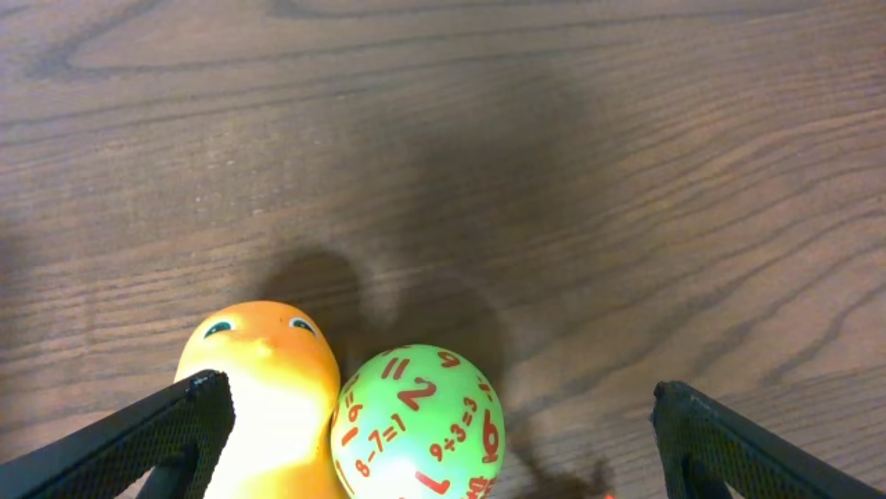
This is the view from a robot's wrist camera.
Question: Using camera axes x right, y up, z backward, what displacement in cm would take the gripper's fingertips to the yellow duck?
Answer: (-6.2, 0.2, -6.1)

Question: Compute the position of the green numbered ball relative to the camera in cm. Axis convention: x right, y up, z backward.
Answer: (-0.7, -5.5, -14.7)

